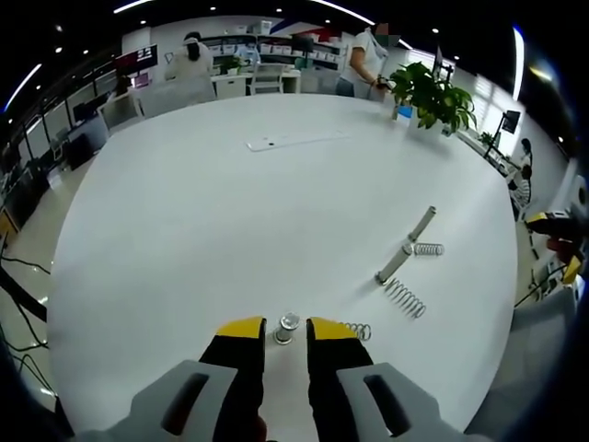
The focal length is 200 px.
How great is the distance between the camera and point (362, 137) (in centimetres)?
46.9

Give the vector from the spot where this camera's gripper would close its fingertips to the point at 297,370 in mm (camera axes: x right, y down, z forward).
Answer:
(3, 56, 13)

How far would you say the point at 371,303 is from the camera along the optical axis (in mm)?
173

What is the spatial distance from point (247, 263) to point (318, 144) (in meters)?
0.323

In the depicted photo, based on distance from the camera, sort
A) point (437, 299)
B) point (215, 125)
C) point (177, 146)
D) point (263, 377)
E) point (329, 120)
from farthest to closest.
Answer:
point (329, 120)
point (215, 125)
point (177, 146)
point (437, 299)
point (263, 377)

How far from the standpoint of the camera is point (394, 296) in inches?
6.98

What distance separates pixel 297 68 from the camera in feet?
9.636

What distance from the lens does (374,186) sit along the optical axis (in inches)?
12.14

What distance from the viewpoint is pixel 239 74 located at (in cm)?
228.5

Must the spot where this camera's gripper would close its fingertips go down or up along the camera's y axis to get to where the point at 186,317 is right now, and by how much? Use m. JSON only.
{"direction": "down", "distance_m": 0.022}

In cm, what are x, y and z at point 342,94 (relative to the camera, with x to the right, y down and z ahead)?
(40.6, -103.5, 118.6)

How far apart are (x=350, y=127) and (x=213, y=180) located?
1.490 feet

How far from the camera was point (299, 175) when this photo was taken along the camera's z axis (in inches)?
12.03

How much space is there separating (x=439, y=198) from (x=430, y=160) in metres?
0.233

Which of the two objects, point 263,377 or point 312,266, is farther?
point 312,266

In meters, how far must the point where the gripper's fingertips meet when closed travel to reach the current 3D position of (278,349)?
0.050

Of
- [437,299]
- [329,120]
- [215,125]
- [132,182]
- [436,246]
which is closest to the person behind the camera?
[437,299]

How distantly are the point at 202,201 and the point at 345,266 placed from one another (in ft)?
0.666

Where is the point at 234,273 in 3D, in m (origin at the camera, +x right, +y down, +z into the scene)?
(-0.055, 0.044, 0.184)

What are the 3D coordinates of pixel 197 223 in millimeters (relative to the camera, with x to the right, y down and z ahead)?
(-114, -8, 223)

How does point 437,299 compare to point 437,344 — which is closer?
point 437,344

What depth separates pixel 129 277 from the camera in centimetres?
16.2

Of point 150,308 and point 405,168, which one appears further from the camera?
point 405,168

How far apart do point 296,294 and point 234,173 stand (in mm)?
216

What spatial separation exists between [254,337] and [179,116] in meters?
0.776

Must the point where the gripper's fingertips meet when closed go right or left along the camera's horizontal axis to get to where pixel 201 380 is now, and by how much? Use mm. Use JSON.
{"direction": "left", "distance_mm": 35}

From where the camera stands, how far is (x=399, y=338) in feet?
0.482
